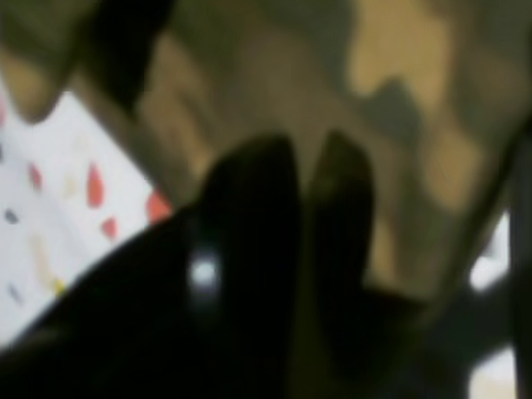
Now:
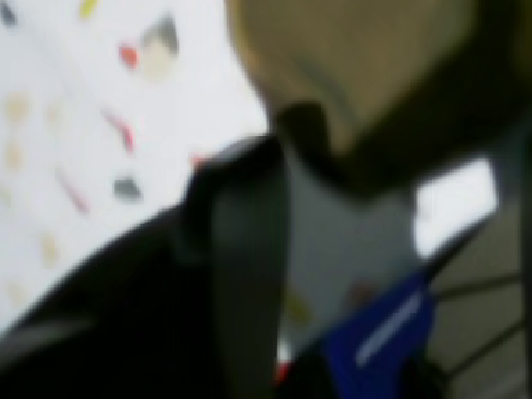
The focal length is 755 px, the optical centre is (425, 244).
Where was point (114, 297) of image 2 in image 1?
on the gripper
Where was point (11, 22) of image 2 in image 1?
out of view
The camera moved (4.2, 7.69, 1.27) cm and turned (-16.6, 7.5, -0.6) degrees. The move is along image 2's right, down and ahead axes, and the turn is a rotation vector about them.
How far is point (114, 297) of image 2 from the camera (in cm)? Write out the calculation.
In image 1: it moves with the camera, so can't triangulate
Depth by eye ≈ 7.8 cm
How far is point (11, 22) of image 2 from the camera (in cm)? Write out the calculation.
In image 1: out of view, so can't triangulate
Depth by eye ≈ 16.2 cm
